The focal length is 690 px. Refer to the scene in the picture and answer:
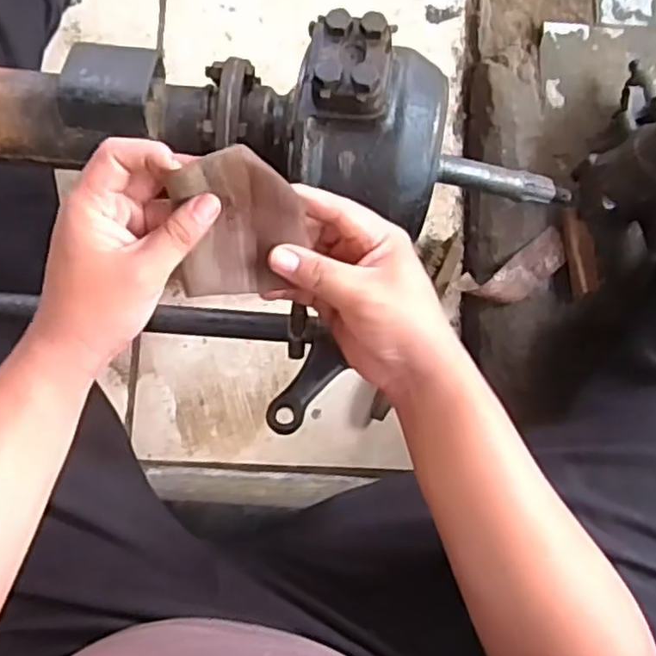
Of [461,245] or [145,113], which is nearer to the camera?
[145,113]

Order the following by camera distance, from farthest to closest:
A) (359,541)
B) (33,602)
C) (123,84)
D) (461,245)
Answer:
(461,245)
(359,541)
(123,84)
(33,602)

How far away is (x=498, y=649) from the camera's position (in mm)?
455

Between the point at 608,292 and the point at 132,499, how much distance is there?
600 mm

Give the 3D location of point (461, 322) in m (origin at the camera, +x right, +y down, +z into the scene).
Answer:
(0.166, -0.008, 0.846)

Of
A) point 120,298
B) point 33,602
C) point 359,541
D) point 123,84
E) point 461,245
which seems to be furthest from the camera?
point 461,245

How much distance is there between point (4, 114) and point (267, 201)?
250 millimetres

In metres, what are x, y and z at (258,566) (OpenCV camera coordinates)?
(-0.051, 0.176, 0.524)

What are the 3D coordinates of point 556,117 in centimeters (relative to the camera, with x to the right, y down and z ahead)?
(29.5, -27.2, 85.7)

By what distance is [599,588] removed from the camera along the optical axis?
1.443 ft

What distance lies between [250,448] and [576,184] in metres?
0.513

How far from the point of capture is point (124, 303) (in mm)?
410

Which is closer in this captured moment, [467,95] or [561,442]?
[561,442]

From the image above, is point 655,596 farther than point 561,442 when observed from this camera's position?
No

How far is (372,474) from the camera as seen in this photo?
820 millimetres

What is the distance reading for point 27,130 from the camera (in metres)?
0.535

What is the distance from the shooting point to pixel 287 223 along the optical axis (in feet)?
1.412

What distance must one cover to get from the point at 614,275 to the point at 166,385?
0.566 m

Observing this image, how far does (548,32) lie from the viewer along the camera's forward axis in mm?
862

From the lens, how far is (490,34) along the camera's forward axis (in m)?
0.871

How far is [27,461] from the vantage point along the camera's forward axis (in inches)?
16.52

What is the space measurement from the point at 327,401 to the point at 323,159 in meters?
0.418

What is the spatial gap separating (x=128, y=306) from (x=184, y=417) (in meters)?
0.451
